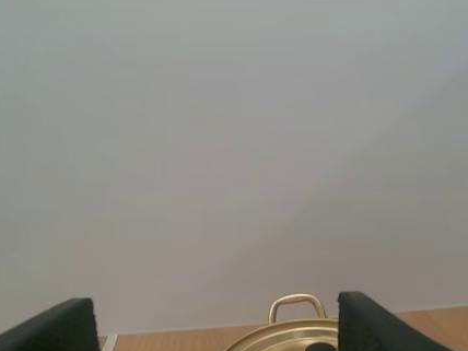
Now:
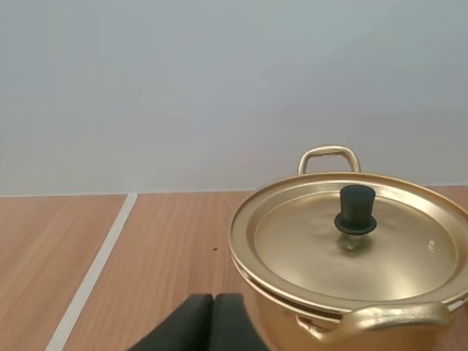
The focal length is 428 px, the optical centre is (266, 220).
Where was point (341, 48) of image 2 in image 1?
[302, 201]
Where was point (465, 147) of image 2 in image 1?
[422, 277]
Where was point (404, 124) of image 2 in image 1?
[364, 260]
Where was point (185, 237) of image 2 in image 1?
out of view
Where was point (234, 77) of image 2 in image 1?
[208, 228]
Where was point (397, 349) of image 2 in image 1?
out of view
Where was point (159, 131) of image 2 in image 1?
[139, 278]
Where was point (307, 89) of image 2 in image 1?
[275, 235]
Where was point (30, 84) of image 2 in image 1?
[19, 241]
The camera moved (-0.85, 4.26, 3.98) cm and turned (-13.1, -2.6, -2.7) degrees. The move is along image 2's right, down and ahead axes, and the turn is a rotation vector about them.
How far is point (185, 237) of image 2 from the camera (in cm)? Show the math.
In image 1: out of view, so can't triangulate
Depth by eye: about 42.3 cm
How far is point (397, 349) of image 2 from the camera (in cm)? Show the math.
In image 1: out of view, so can't triangulate
Depth by eye: about 24.4 cm
